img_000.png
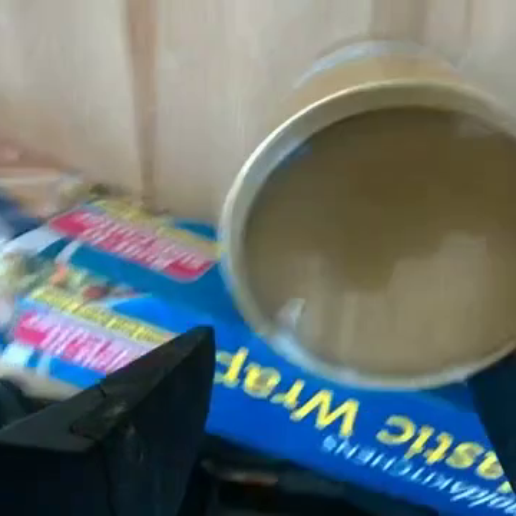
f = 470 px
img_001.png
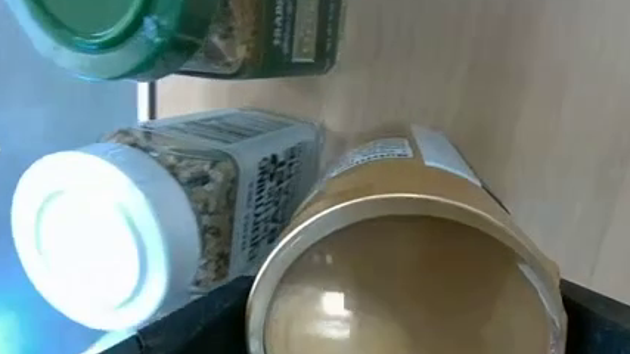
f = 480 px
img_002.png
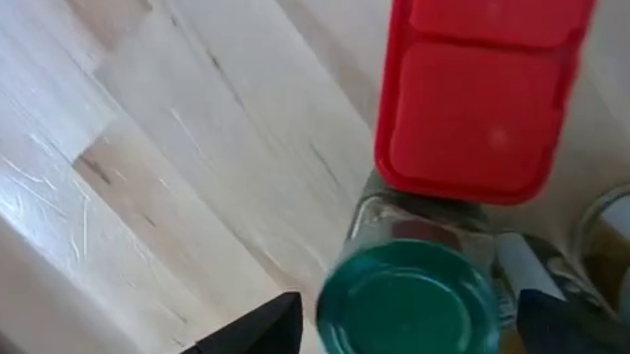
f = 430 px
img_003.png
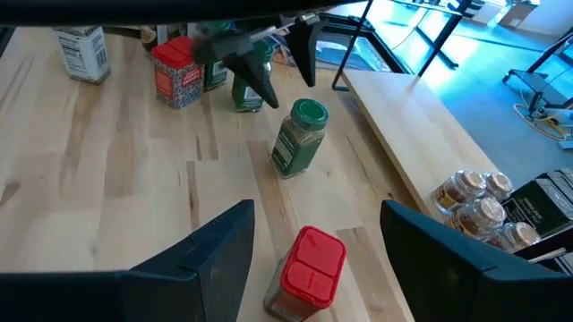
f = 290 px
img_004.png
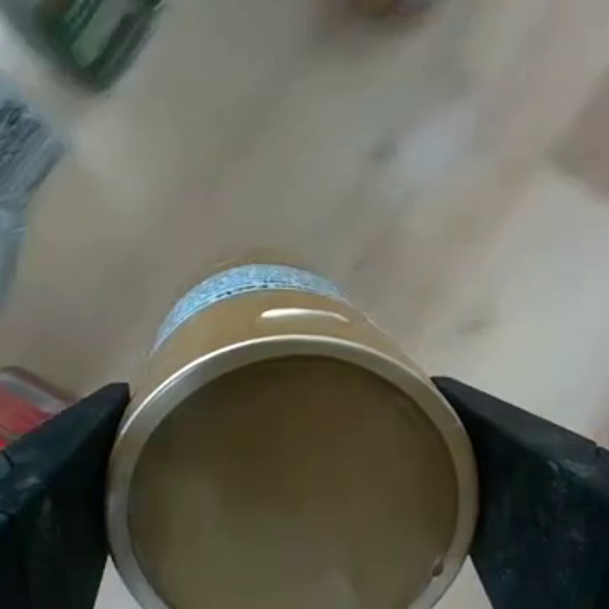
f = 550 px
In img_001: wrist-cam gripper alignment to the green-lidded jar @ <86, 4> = left by 6.1 centimetres / up by 6.2 centimetres
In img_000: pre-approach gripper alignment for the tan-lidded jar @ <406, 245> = right by 1.0 centimetres / up by 3.0 centimetres
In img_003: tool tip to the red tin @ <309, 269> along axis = 10.3 centimetres
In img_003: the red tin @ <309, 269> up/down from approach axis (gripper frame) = down by 11.7 centimetres
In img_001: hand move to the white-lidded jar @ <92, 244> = left by 6.5 centimetres / up by 1.5 centimetres / back by 0.5 centimetres
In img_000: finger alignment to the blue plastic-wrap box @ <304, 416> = left by 0.6 centimetres / down by 5.9 centimetres
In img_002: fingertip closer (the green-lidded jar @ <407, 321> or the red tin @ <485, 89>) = the green-lidded jar
